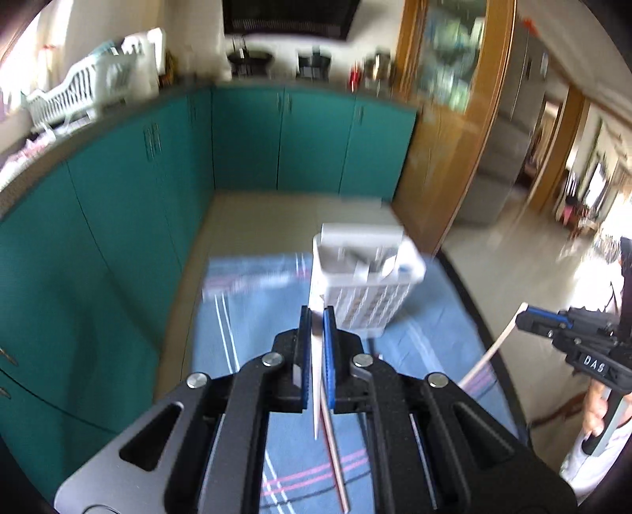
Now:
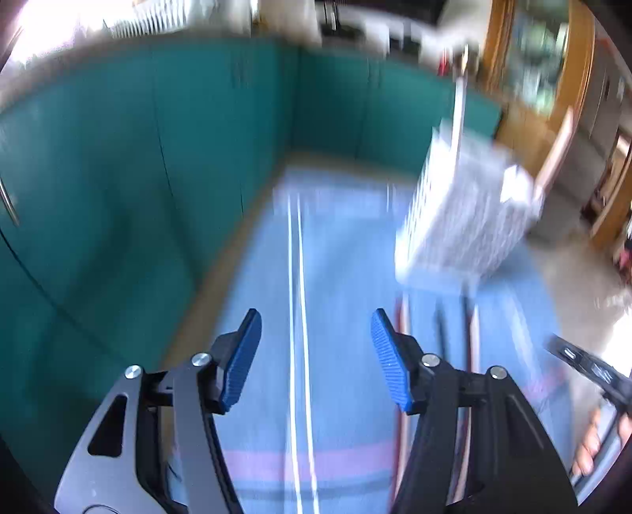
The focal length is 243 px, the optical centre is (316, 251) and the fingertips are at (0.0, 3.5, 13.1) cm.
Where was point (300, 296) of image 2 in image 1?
[236, 366]
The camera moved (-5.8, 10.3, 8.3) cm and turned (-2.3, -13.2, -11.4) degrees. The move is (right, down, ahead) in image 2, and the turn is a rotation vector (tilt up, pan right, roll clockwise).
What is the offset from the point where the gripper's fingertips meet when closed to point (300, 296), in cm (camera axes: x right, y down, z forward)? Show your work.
Same point in image 1: (236, 366)
Lens distortion: too large to triangulate
Depth: about 26.2 cm
Right of the camera: about -1.7 cm
Down from the camera: about 5.0 cm
Offset = (right, down, depth) - fingertips = (-1.7, 5.0, 26.2) - (0.0, 3.5, 13.1) = (-1.7, 1.5, 13.1) cm
Between the fingers? no
